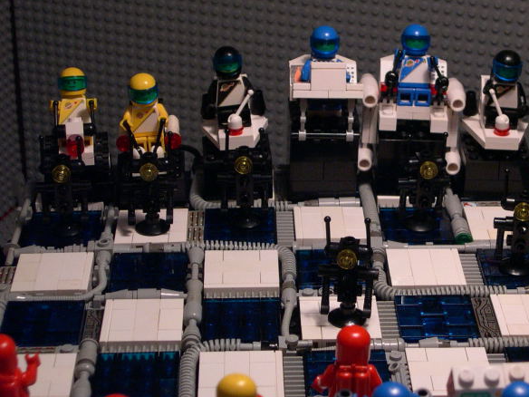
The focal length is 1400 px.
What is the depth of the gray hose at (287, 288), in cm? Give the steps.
Endpoints: (286, 246), (290, 339)
Real size: about 3.9 cm
Apparent size = sqrt((290 - 286)^2 + (339 - 246)^2) = 93 px
Depth = focal length * real size / apparent size = 1400 * 3.9 / 93 = 58.7 cm
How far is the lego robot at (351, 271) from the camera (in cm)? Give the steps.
Endpoints: (365, 219), (356, 324)
Real size: about 4.3 cm
Apparent size = sqrt((365 - 356)^2 + (324 - 219)^2) = 105 px
Depth = focal length * real size / apparent size = 1400 * 4.3 / 105 = 57.3 cm
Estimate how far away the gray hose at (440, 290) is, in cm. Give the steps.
Endpoints: (376, 270), (506, 292)
Real size: about 5.7 cm
Apparent size = sqrt((506 - 376)^2 + (292 - 270)^2) = 132 px
Depth = focal length * real size / apparent size = 1400 * 5.7 / 132 = 60.5 cm
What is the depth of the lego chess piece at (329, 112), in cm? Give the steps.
Endpoints: (325, 25), (324, 197)
Real size: about 8.2 cm
Apparent size = sqrt((325 - 324)^2 + (197 - 25)^2) = 172 px
Depth = focal length * real size / apparent size = 1400 * 8.2 / 172 = 66.7 cm
